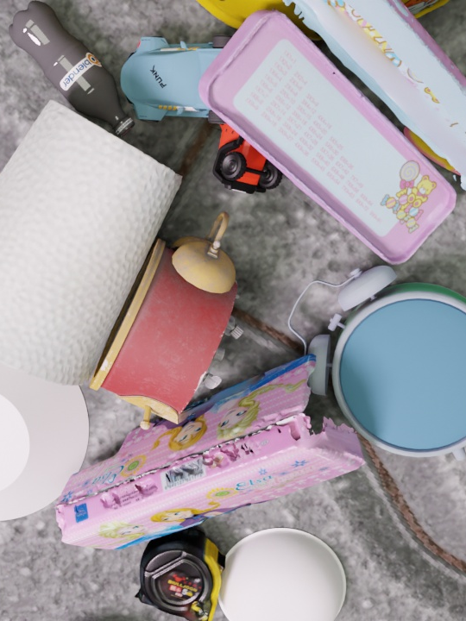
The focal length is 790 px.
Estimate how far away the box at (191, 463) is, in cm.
59.6
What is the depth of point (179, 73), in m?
0.533
